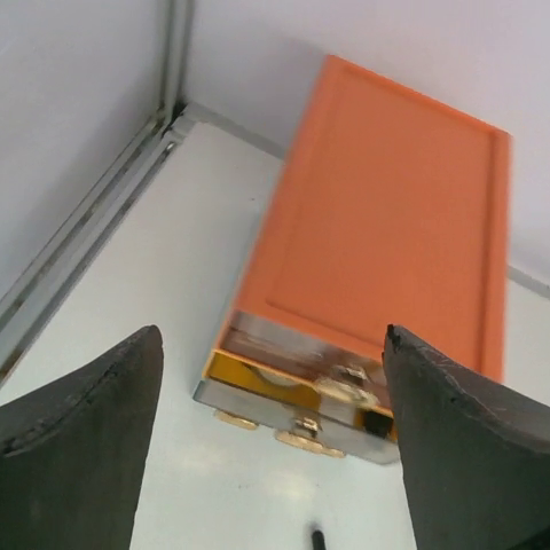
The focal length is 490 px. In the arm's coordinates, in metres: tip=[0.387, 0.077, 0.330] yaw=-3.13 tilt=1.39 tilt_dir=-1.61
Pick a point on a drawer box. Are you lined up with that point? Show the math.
Drawer box: at (380, 251)
Where the gripper would land if lowered straight down: (176, 471)
Error right in the picture ≈ 0.097 m
Error up in the picture ≈ 0.106 m
Picture right, in the arm's axes = (cos(yaw), sin(yaw)) = (cos(-3.13), sin(-3.13)) = (-1.000, -0.012)
Picture up, in the arm's axes = (-sin(yaw), cos(yaw)) = (0.012, -1.000)
Move = error right × picture right + error up × picture up = 0.097 × (-1.000, -0.012) + 0.106 × (0.012, -1.000) = (-0.096, -0.107) m
Target = tip + move = (0.387, 0.077) + (-0.096, -0.107) = (0.291, -0.030) m
Length of the move = √((-0.096)² + (-0.107)²) = 0.144 m
Lined up (within 0.02 m)? 0.144 ≥ 0.02, so no
